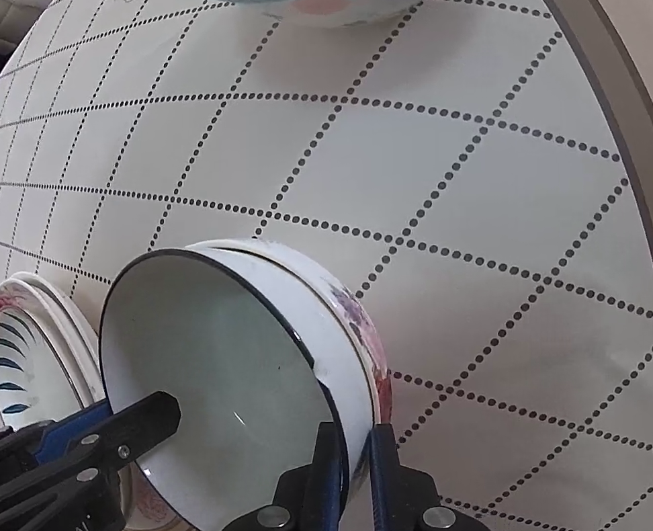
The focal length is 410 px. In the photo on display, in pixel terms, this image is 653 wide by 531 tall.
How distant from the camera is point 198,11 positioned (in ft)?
0.661

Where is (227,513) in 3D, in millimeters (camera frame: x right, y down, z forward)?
(-43, 100, 145)

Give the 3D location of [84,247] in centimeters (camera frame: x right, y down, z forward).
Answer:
(-16.9, -1.8, 25.4)

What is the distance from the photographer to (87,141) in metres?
0.245

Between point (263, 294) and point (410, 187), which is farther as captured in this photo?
point (410, 187)

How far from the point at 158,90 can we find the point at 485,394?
23.8 centimetres

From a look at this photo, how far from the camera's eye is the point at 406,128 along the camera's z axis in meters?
0.166

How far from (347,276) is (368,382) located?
6.9 centimetres

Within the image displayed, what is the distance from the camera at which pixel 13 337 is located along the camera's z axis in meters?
0.262

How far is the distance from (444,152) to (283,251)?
3.07 inches

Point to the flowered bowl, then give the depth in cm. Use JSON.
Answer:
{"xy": [364, 336], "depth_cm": 12.6}

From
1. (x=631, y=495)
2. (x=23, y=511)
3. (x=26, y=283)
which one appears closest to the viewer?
(x=23, y=511)

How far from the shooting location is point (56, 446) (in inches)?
5.06

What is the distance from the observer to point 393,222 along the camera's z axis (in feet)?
0.565

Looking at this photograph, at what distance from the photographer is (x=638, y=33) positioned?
0.120 meters

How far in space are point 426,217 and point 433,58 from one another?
2.78 inches

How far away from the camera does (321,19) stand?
14.1 cm

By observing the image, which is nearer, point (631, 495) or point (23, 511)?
point (23, 511)
